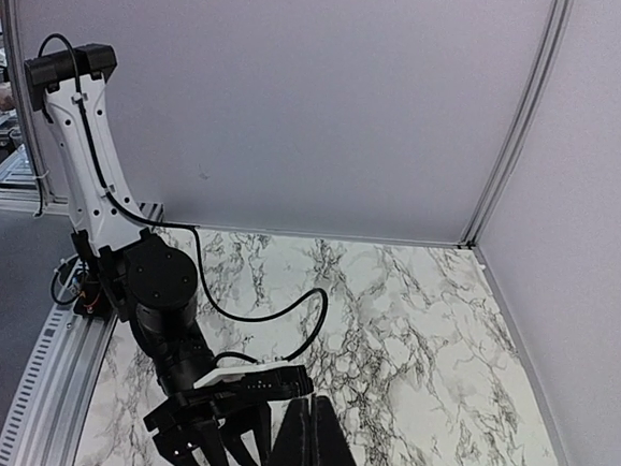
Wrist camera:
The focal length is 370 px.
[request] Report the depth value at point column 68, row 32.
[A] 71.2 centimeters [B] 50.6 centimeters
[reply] [B] 50.6 centimeters
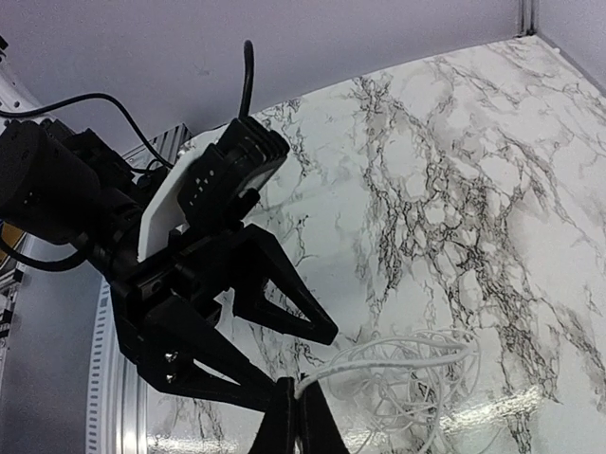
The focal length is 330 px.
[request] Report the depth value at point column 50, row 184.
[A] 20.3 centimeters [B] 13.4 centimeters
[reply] [B] 13.4 centimeters
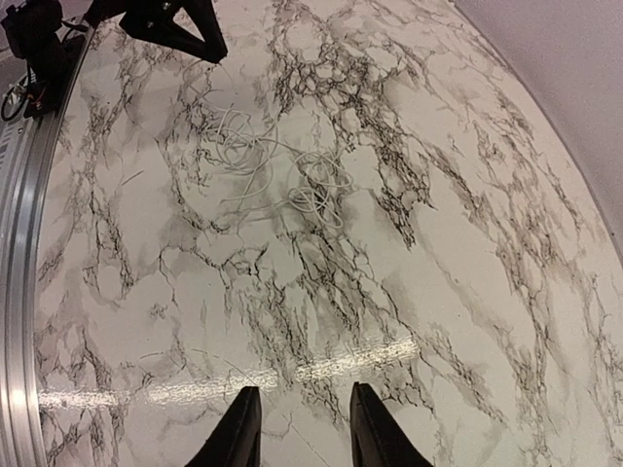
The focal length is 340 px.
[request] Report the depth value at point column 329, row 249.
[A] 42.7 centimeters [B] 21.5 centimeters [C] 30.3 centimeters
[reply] [C] 30.3 centimeters
